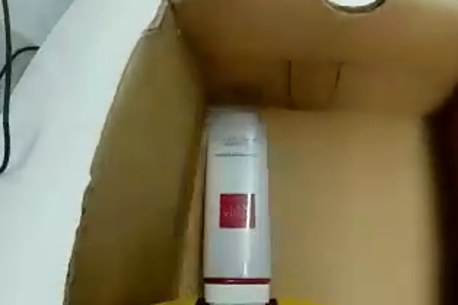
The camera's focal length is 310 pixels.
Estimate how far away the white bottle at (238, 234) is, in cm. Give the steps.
Actual span: about 2.7 cm
Opposite edges: (204, 234), (269, 234)
Span in pixels = 269 - 204 = 65 px
Depth = focal length * actual span / span in pixels = 310 * 2.7 / 65 = 12.9 cm
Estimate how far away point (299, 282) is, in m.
0.138
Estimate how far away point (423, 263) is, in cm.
13.0
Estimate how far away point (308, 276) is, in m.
0.138
